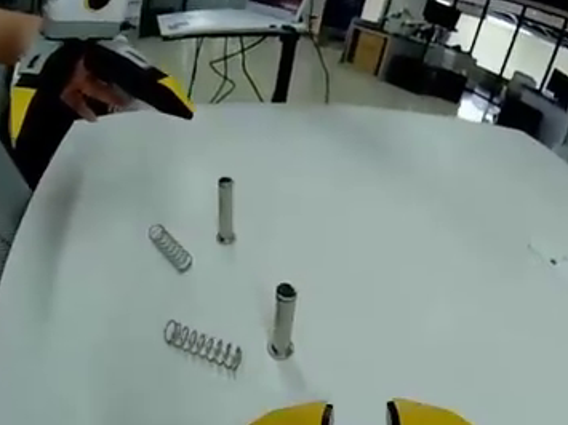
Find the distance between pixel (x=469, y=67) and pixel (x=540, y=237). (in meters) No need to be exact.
About 5.3 metres.

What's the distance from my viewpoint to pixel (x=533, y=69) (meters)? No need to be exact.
About 3.9 metres.

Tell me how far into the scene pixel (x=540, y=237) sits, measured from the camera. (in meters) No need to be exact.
About 0.4 metres.

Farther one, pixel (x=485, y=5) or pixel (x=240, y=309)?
Pixel (x=485, y=5).

